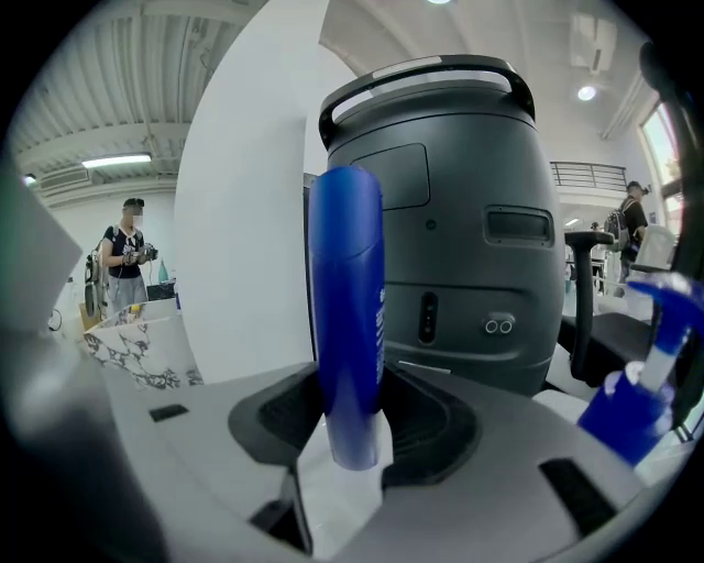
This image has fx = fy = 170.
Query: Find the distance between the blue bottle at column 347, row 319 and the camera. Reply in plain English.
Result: The blue bottle at column 347, row 319 sits about 62 mm away.
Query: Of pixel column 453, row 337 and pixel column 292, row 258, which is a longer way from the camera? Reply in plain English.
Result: Pixel column 292, row 258 is farther.
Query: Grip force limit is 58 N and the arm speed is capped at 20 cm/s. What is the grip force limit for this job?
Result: 58 N
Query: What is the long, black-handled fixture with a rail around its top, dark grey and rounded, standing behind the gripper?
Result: A large dark grey machine
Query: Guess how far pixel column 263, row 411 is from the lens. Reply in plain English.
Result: 44 mm or so.
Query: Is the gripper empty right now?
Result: No, it is holding something between its jaws.
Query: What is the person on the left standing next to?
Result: The person is standing next to a white container or table with a black pattern on its side.
